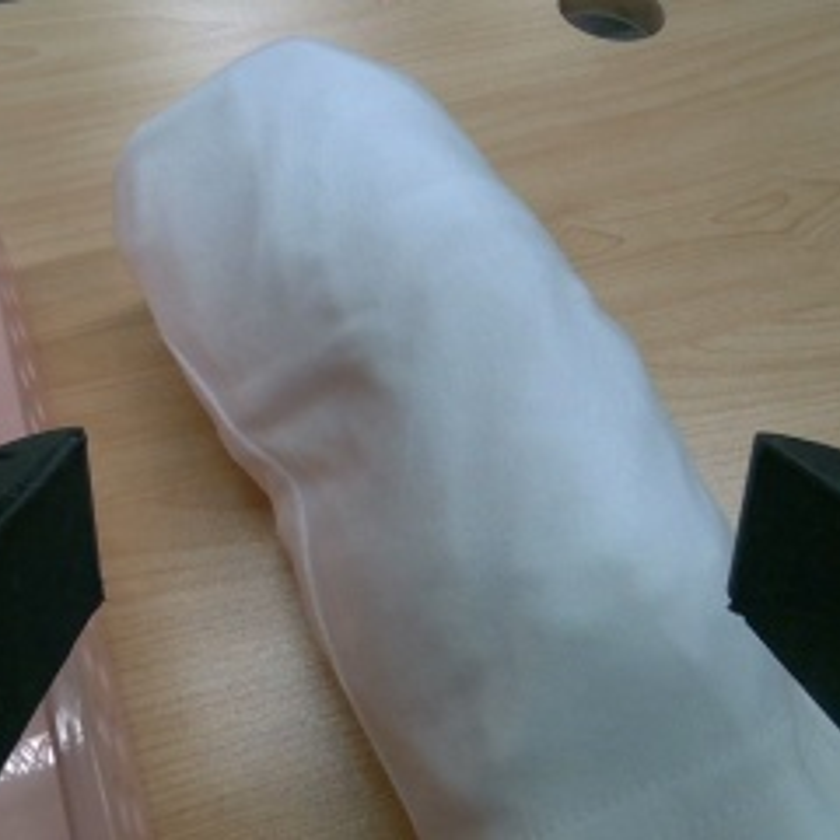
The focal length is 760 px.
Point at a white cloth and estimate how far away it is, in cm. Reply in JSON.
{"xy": [414, 369], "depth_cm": 14.2}
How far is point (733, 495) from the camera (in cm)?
22.1
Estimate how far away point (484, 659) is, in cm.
12.0
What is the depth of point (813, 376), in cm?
24.4
